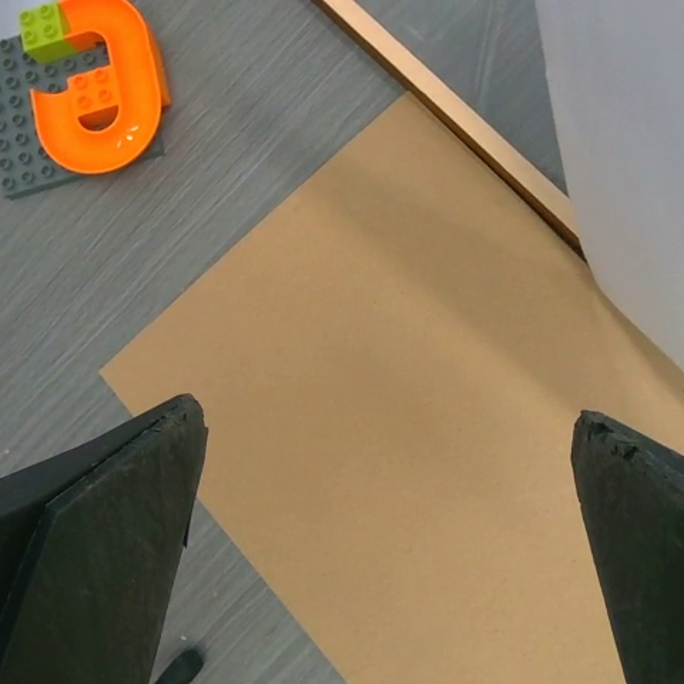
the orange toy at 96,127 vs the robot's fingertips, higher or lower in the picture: Higher.
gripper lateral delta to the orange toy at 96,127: Left 8.7 inches.
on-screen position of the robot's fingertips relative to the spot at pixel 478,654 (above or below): Above.
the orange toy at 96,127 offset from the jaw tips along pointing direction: 13.1 inches.
